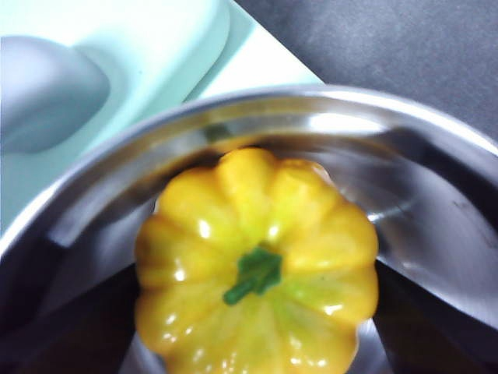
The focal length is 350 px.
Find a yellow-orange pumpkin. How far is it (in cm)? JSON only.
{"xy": [256, 264], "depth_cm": 8.9}
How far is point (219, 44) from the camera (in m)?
0.134
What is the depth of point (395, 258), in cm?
13.5
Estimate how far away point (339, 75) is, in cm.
22.2
